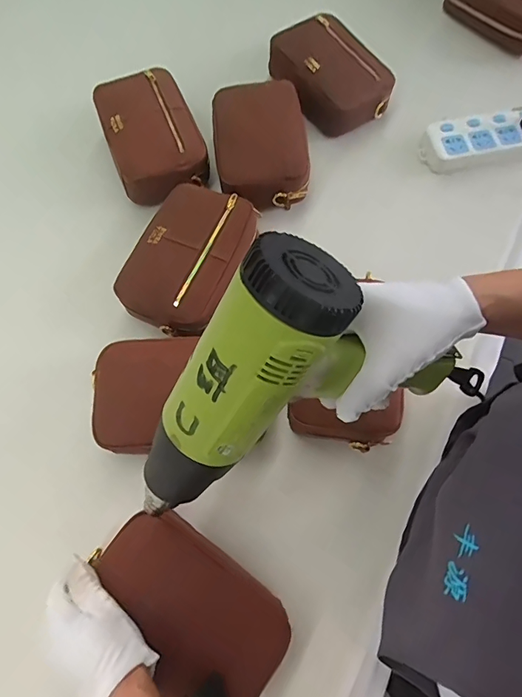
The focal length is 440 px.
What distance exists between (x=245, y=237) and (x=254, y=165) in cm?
9.7

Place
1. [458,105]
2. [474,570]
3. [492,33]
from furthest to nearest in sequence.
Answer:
1. [458,105]
2. [492,33]
3. [474,570]

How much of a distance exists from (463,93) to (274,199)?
20.92 inches

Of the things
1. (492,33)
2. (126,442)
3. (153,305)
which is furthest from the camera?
(492,33)

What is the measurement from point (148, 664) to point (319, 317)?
1.071 feet

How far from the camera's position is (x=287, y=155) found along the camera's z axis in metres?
0.57

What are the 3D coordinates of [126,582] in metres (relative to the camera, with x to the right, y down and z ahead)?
(-0.122, 0.213, 0.401)

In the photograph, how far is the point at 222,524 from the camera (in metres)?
0.48

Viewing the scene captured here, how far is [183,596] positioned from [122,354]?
25.4cm

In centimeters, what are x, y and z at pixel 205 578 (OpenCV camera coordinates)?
(-5.3, 21.6, 41.4)

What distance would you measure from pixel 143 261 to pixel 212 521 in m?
0.31

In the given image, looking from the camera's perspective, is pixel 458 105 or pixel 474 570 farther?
pixel 458 105

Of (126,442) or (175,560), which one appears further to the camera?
(126,442)

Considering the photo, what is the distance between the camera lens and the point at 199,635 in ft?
1.28

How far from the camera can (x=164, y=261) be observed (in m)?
0.53

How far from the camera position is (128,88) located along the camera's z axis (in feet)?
1.98

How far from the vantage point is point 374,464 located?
51.1 centimetres

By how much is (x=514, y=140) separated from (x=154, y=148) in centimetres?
50.6

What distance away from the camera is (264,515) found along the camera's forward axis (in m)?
0.49

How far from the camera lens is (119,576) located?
402 mm

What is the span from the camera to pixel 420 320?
28.5cm

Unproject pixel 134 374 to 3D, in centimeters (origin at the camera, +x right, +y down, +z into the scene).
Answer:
(-14.1, 2.8, 49.1)

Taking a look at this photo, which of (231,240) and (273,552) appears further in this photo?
(231,240)
